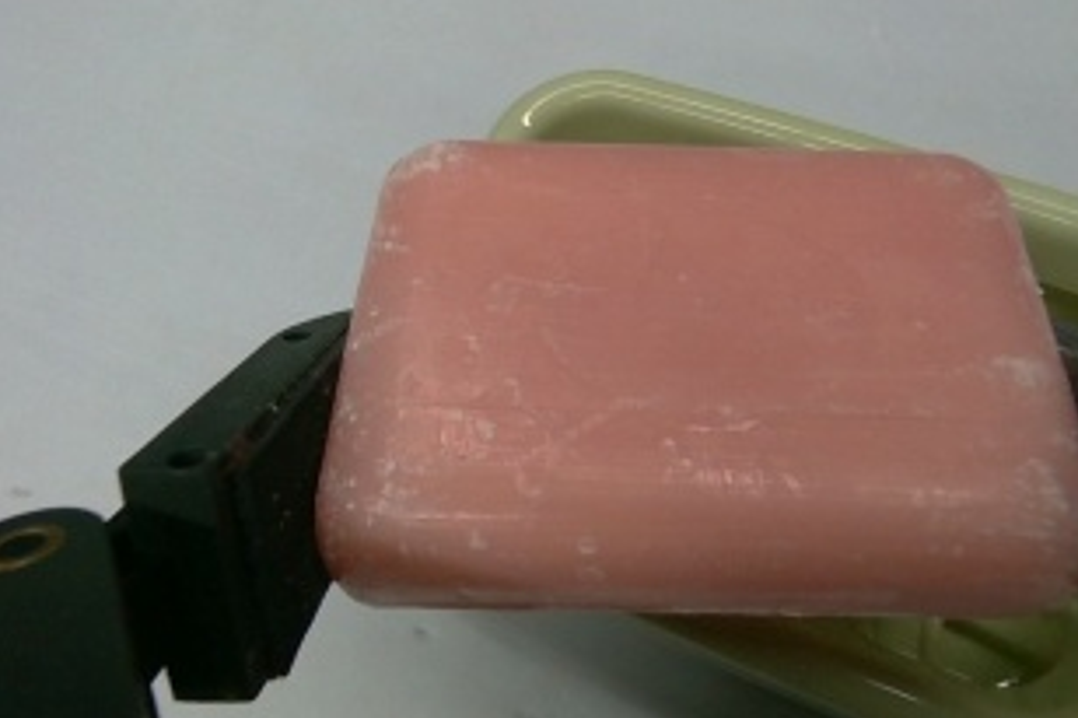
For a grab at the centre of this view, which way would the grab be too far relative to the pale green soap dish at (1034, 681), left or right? Left
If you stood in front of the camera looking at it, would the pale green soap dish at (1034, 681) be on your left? Yes
